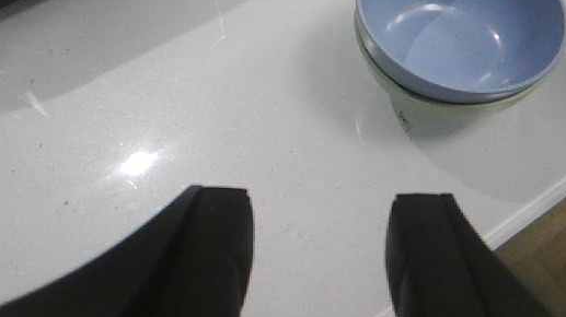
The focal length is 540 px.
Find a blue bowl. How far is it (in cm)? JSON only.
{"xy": [461, 18], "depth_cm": 39.2}
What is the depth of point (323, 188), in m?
0.355
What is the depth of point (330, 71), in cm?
40.0
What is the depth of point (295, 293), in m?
0.324
